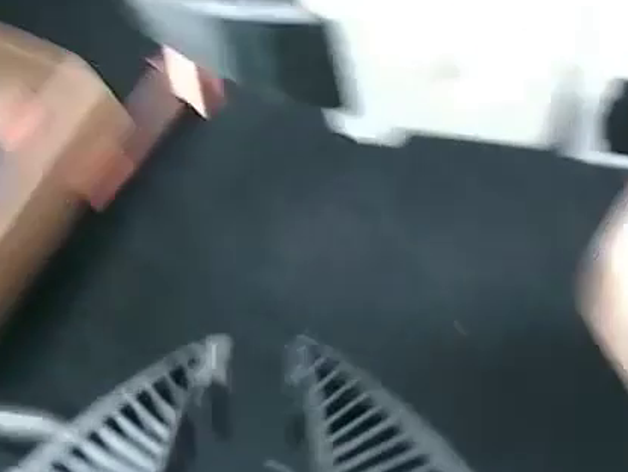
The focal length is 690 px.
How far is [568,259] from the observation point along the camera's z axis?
29.4cm

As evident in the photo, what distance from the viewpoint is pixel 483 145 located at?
0.322 meters

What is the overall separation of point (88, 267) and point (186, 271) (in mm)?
48

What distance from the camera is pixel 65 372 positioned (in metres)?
0.293

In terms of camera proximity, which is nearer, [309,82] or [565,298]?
[309,82]

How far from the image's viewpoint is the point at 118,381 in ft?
0.949

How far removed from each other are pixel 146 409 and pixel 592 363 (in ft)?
0.719

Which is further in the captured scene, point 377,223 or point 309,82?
point 377,223

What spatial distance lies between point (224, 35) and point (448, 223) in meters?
0.187

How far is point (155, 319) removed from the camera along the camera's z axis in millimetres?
300

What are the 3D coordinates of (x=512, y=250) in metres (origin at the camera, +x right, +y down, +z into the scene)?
(0.084, 0.006, 0.298)

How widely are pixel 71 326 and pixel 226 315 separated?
0.071 metres

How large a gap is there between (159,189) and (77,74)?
6.4 cm

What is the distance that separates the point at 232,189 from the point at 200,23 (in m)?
0.185

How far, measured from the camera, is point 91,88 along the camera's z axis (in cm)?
31.2

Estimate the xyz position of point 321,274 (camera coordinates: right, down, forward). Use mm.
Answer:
(3, 17, 302)

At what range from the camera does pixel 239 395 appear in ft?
0.925

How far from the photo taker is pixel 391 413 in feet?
0.343

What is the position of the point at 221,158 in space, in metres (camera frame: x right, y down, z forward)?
(-0.045, -0.038, 0.333)

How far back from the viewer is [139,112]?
1.148ft
